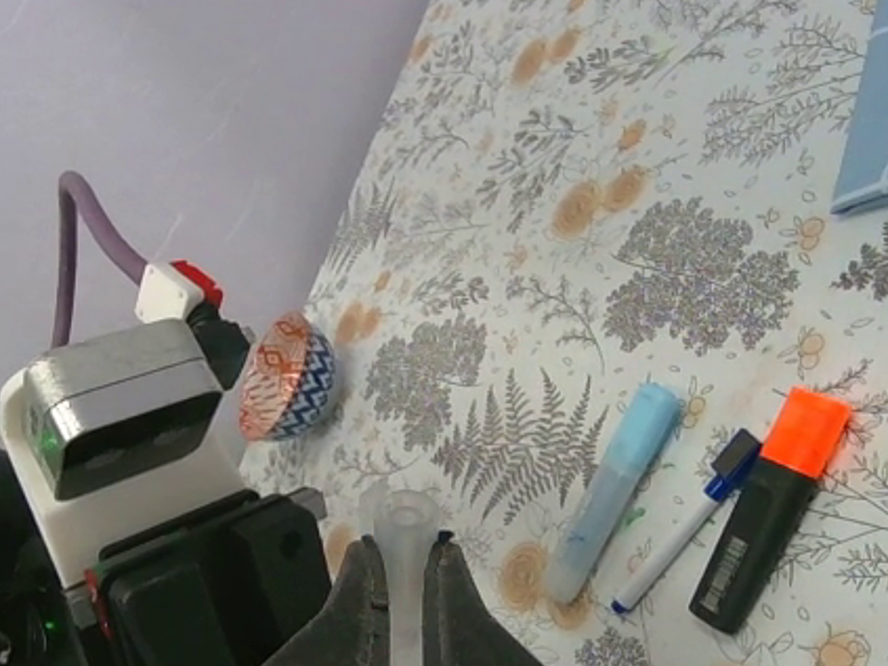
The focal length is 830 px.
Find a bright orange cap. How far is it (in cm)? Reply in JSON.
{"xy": [809, 427], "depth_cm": 33.1}
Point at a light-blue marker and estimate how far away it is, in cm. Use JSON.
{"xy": [645, 427], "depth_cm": 39.9}
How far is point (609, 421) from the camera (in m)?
0.444
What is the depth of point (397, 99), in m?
0.822
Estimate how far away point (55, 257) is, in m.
0.765
